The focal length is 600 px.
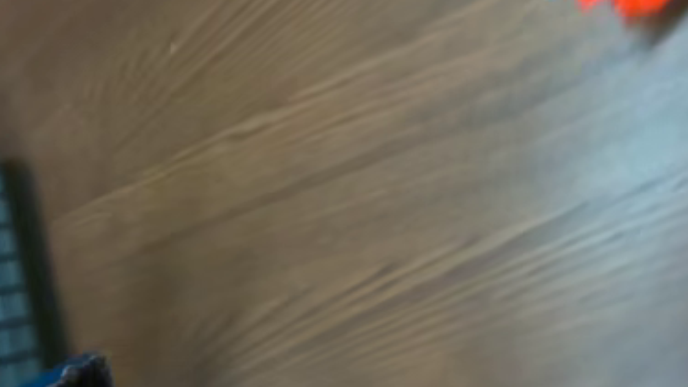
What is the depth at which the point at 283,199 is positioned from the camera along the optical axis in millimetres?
539

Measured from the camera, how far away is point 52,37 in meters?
0.730

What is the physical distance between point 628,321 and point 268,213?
31.3cm

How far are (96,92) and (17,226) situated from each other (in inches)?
7.40

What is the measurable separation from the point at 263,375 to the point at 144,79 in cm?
32.5

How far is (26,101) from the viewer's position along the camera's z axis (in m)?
0.764

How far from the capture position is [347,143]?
19.61 inches

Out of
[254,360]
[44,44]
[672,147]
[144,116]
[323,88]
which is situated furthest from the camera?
[44,44]

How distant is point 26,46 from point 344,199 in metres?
0.503

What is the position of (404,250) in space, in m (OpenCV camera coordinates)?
(0.049, 0.045, 0.472)

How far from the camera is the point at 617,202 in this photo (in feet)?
1.242

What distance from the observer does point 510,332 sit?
0.425 meters

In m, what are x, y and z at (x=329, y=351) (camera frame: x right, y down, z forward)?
(-0.011, 0.134, 0.518)

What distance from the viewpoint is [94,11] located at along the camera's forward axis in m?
0.683

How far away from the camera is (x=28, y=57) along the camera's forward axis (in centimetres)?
75.9

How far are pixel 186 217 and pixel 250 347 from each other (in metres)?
0.145

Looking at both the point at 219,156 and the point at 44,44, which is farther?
the point at 44,44

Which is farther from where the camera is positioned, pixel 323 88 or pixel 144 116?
pixel 144 116

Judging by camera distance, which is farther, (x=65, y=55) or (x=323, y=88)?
(x=65, y=55)

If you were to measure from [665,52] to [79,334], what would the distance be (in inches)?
26.34

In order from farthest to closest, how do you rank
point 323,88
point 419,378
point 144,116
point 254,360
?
1. point 144,116
2. point 254,360
3. point 323,88
4. point 419,378

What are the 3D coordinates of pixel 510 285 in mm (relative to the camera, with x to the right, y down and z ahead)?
(121, 66, 423)

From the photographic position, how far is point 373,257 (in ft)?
1.603
